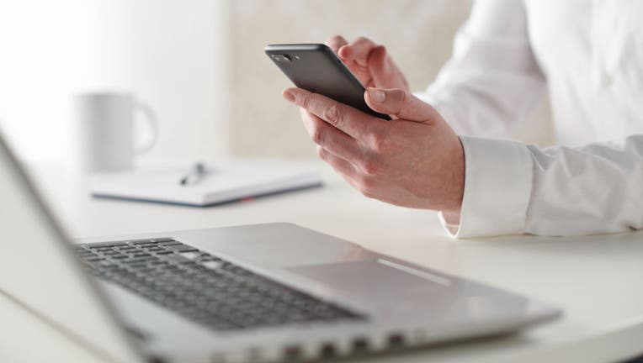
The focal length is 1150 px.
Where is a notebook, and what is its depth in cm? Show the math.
Location: (207, 185)
Endpoints: (89, 188), (320, 176)
Size in the image = sqrt((320 - 89)**2 + (188 - 176)**2) = 231 px
Physical size ~ 23.8 cm
Distance from the camera = focal length * physical size / size in the image = 1150 * 23.8 / 231 = 118.5 cm
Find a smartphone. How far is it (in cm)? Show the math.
Location: (321, 74)
Endpoints: (267, 45), (390, 118)
Size in the image = sqrt((390 - 267)**2 + (118 - 45)**2) = 143 px
Physical size ~ 11.3 cm
Distance from the camera = focal length * physical size / size in the image = 1150 * 11.3 / 143 = 90.9 cm
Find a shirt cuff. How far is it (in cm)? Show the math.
Location: (493, 188)
Endpoints: (482, 236), (505, 140)
Size in the image = sqrt((505 - 482)**2 + (236 - 140)**2) = 99 px
Physical size ~ 8.0 cm
Distance from the camera = focal length * physical size / size in the image = 1150 * 8.0 / 99 = 92.9 cm
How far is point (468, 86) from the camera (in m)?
1.44
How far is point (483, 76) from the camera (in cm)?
145.4
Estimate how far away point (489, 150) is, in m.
0.94
